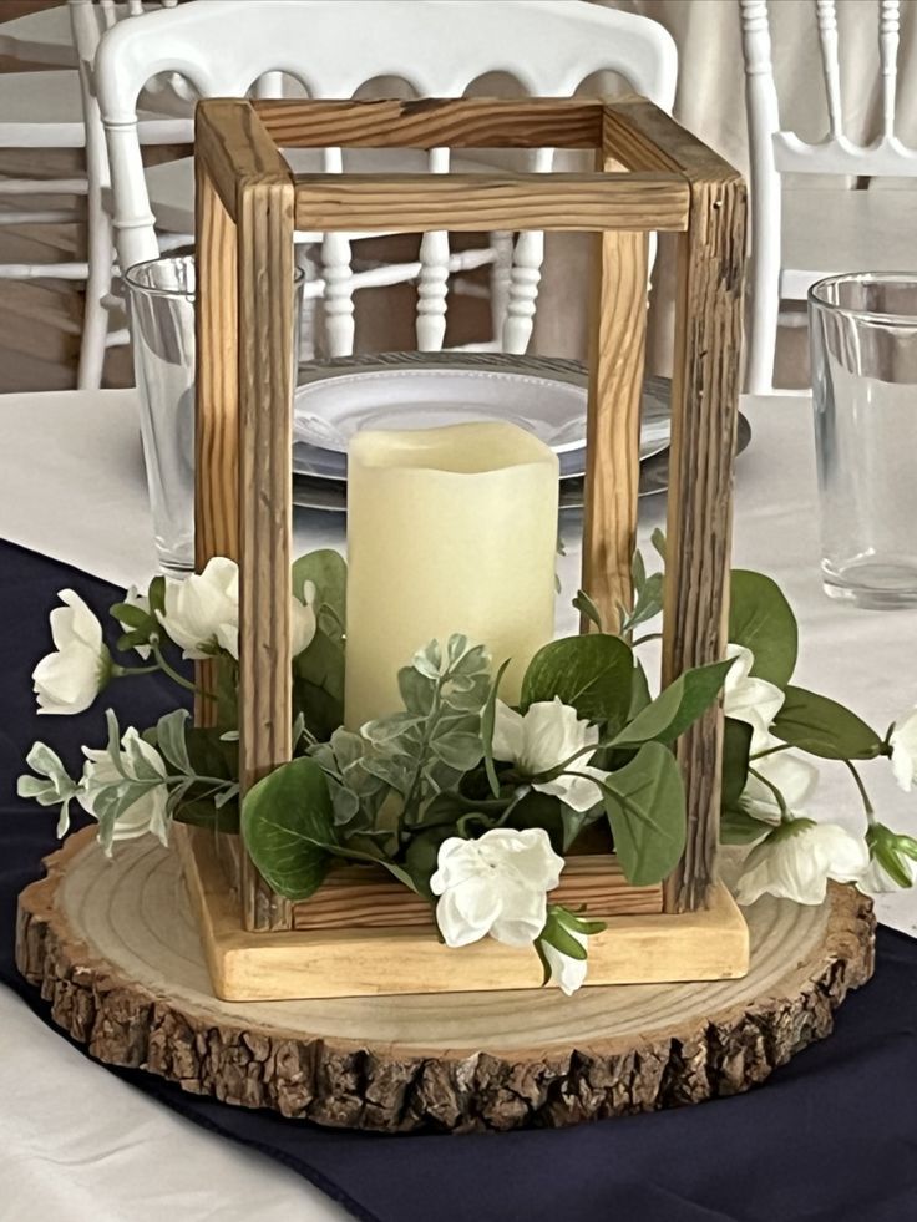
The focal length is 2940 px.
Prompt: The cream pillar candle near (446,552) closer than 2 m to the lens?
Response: yes

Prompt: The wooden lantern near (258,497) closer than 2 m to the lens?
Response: yes

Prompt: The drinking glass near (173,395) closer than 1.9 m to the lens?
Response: yes

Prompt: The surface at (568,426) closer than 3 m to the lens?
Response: yes

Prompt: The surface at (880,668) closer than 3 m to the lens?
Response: yes

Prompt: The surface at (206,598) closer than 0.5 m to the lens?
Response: no

